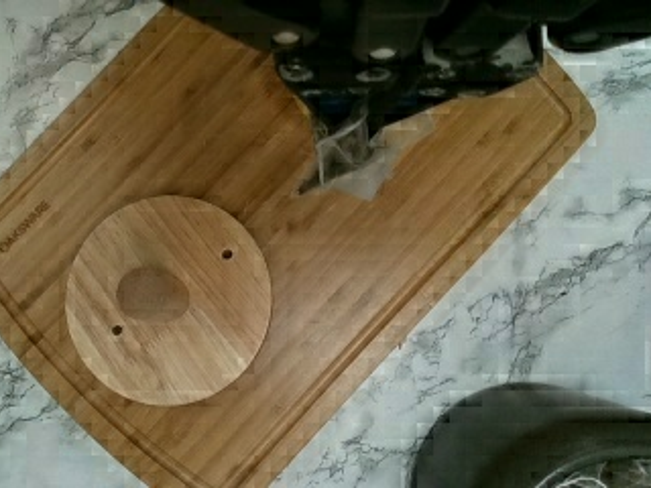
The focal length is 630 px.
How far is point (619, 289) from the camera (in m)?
0.439
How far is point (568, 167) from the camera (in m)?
0.451
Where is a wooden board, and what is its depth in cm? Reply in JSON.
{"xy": [226, 123], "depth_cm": 46.2}
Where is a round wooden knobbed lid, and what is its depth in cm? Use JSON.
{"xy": [167, 299], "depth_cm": 37.4}
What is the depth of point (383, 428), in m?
0.439
